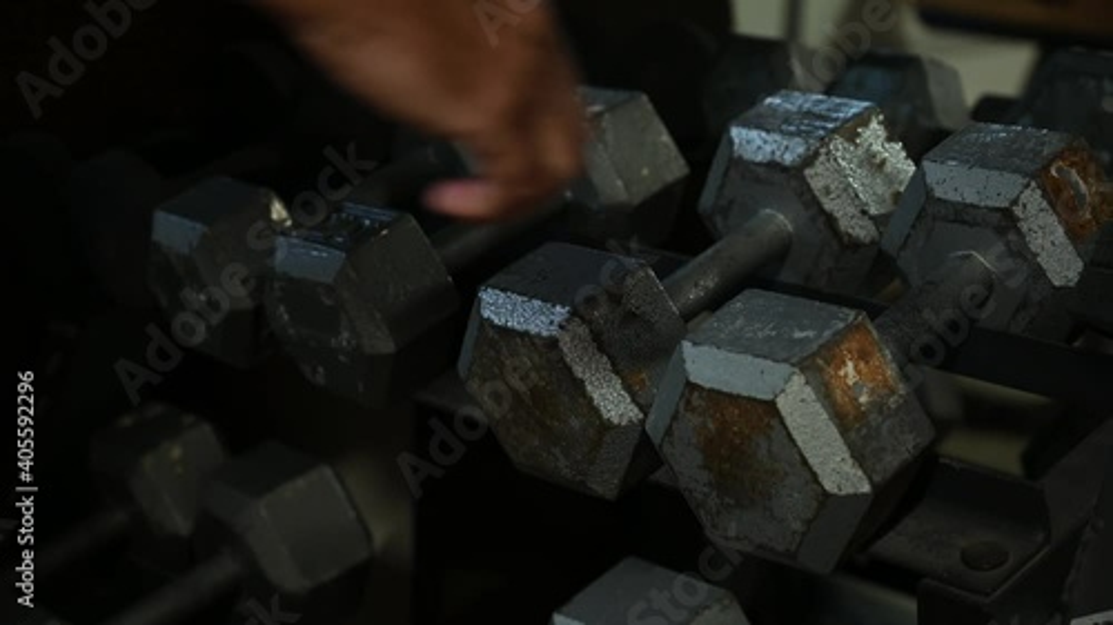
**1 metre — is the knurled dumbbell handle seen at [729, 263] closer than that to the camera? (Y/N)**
N

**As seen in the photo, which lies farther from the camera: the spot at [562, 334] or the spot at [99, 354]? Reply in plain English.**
That would be the spot at [99, 354].

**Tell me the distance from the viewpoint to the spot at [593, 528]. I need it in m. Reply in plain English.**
1.99 metres, roughly.

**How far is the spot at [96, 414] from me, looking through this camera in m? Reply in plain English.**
2.20 metres.

